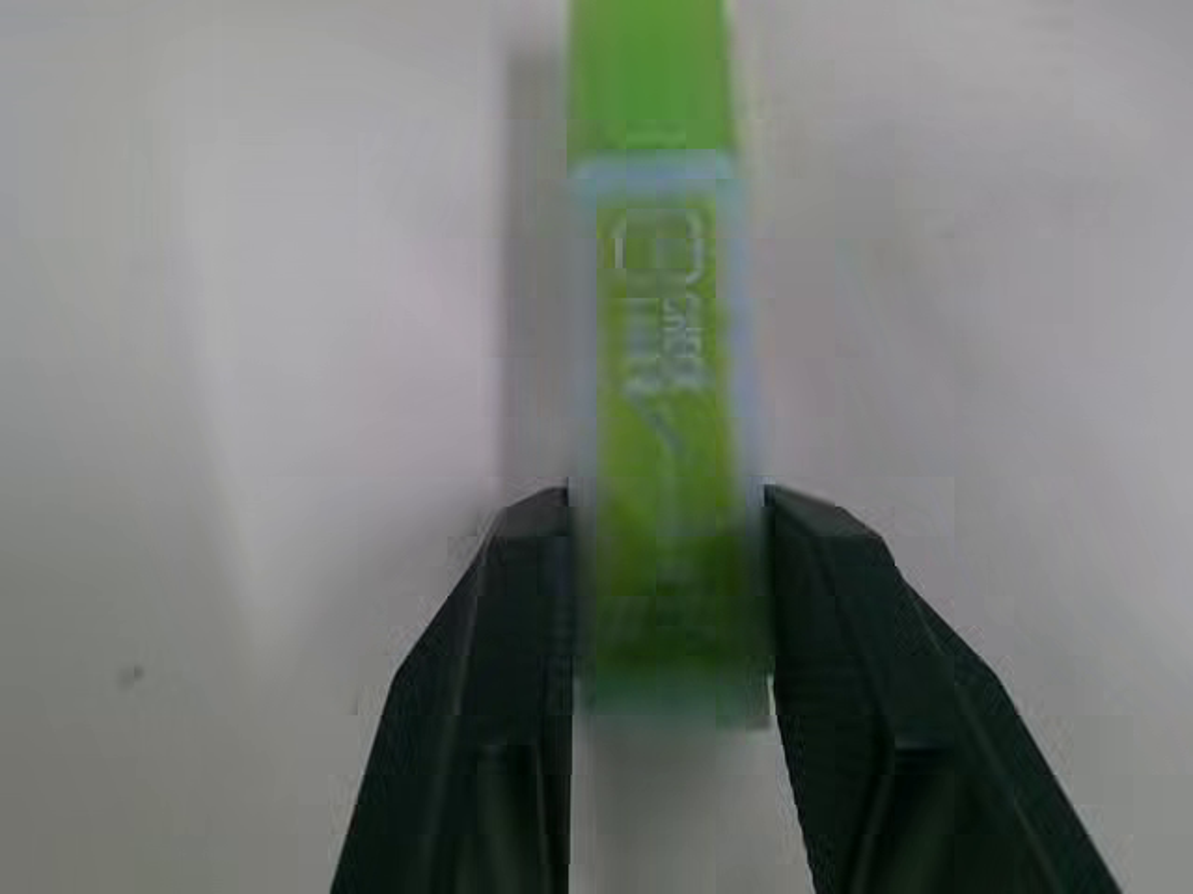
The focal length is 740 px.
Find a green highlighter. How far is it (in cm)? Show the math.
Pixel: (668, 488)
Edge pixels: (577, 365), (752, 358)
Size in the image = √((752 − 577)² + (365 − 358)²) = 175 px
Real size ≈ 2.1 cm
Distance from the camera = focal length × real size / size in the image = 740 × 2.1 / 175 = 8.9 cm
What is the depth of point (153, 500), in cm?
11.1
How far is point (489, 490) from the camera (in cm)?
10.7
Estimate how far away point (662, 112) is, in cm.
9.5
